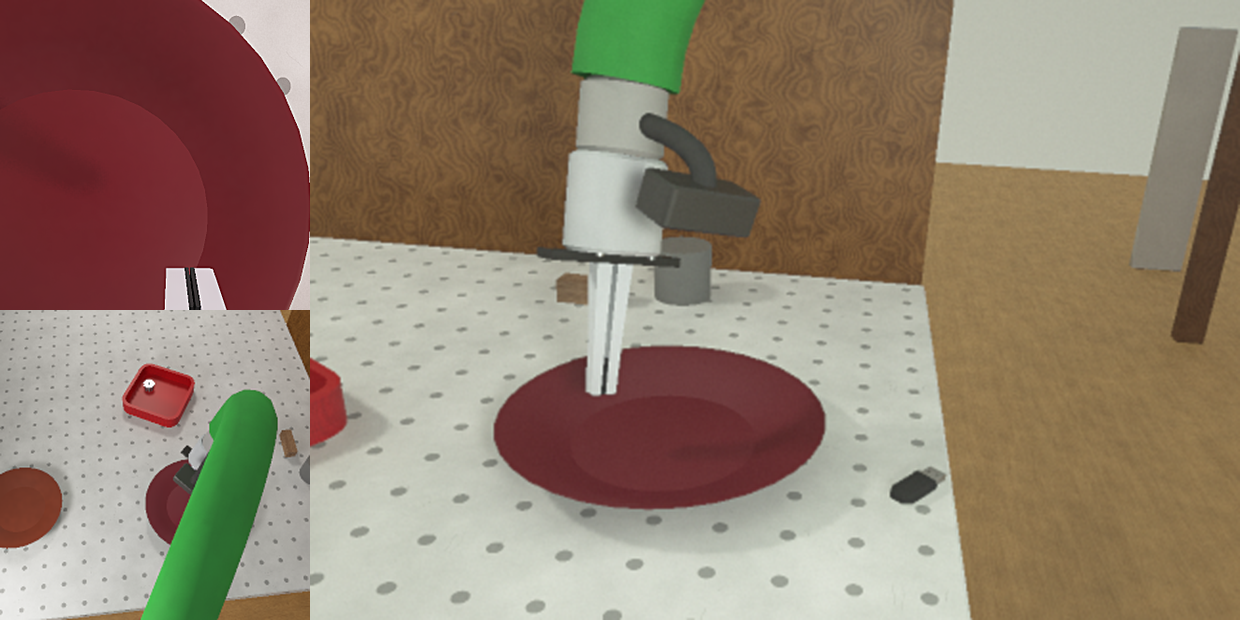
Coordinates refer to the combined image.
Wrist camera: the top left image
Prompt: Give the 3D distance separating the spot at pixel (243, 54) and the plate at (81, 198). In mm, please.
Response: 92 millimeters

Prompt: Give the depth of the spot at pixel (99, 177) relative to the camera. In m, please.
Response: 0.147 meters

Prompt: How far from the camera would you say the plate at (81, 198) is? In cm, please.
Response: 14.6 centimeters

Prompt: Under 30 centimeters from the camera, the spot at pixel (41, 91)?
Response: yes

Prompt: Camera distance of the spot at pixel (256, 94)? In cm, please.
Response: 14.4 centimeters

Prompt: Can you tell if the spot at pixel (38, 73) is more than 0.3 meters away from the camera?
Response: no

